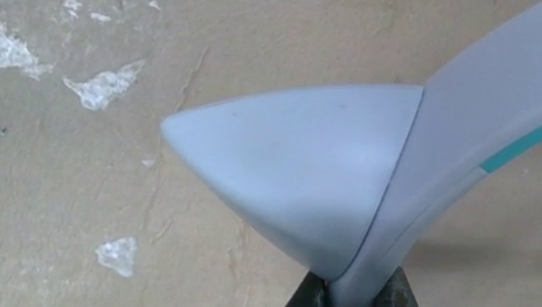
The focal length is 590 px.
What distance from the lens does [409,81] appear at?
26.2 cm

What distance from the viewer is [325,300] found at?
11.5cm

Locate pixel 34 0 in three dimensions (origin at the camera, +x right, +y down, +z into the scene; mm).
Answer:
(-88, -58, 251)

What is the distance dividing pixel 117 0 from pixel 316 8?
0.260 feet

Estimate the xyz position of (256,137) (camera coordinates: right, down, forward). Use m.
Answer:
(-0.002, -0.003, 0.117)

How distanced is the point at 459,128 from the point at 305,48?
0.167 metres

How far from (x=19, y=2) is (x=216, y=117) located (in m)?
0.162

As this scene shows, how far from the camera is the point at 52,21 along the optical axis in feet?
0.828

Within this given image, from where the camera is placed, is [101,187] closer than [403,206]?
No

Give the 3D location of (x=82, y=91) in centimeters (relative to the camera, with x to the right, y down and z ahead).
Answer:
(-7.3, -2.4, 25.6)

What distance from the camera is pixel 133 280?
267 mm

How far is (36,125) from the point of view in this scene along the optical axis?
257mm

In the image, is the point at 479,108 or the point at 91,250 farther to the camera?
the point at 91,250

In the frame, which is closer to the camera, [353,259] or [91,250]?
[353,259]

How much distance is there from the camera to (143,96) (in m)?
0.257

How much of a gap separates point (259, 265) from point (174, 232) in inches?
1.55

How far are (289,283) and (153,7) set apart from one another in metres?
0.130

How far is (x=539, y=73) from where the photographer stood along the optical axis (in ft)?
0.295

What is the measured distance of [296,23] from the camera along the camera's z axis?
25.6 cm

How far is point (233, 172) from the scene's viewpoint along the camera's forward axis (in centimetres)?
11.7

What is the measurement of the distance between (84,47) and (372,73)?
4.63 inches
